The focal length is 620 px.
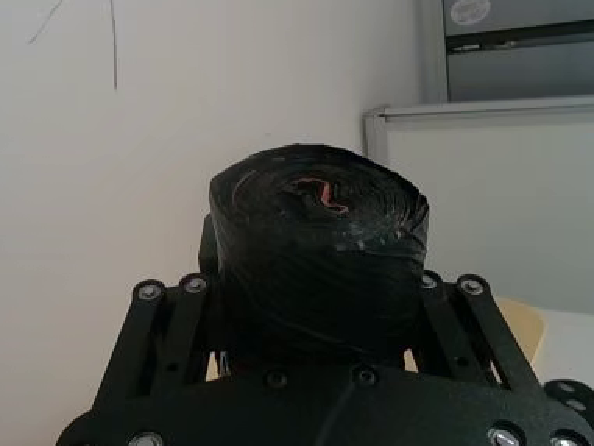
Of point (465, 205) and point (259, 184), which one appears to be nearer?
point (259, 184)

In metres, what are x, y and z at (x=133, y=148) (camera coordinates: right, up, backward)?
(-0.133, 0.061, -0.495)

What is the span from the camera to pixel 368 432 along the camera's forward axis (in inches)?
4.44

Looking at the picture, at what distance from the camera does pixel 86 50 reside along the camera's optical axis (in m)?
0.44

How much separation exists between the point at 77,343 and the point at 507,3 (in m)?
0.90

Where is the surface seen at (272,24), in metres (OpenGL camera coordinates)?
(-0.026, 0.205, -0.620)

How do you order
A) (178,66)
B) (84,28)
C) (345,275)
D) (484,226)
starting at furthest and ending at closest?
(484,226)
(178,66)
(84,28)
(345,275)

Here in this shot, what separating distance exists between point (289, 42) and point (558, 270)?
1.583ft

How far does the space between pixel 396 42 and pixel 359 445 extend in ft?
2.97

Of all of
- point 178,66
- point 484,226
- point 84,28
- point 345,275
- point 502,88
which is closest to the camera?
point 345,275

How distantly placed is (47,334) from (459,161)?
58.4 cm

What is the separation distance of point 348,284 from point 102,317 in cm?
41.6

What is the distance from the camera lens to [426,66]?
42.36 inches

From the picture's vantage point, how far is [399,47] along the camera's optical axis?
96.1cm

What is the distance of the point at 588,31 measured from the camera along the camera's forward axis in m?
1.00

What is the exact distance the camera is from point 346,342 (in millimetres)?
144

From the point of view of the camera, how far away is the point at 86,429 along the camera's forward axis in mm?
112

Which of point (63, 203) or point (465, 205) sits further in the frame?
point (465, 205)

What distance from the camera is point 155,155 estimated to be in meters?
0.52

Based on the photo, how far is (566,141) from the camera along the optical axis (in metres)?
0.79

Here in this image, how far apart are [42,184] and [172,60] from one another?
0.15 meters

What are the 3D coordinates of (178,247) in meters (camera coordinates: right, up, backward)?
(-0.110, -0.022, -0.569)
